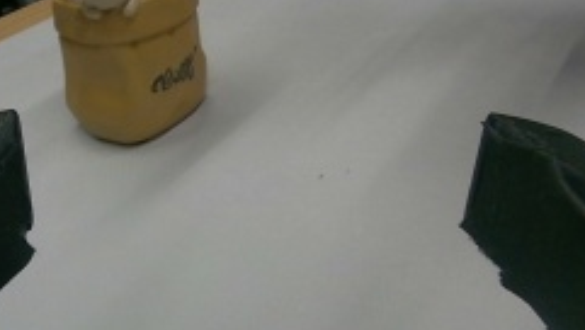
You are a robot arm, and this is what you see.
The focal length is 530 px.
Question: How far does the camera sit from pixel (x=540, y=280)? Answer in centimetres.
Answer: Its depth is about 8.8 centimetres.

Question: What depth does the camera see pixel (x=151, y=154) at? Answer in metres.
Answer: It's roughly 0.280 metres from the lens.

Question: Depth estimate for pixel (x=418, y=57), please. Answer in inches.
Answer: Its depth is about 14.2 inches.

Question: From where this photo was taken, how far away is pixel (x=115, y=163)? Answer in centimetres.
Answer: I'd say 27.3 centimetres.

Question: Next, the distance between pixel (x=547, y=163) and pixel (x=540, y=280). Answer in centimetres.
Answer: About 1.8 centimetres, straight-line.

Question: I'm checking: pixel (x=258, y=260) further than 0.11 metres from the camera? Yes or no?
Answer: yes

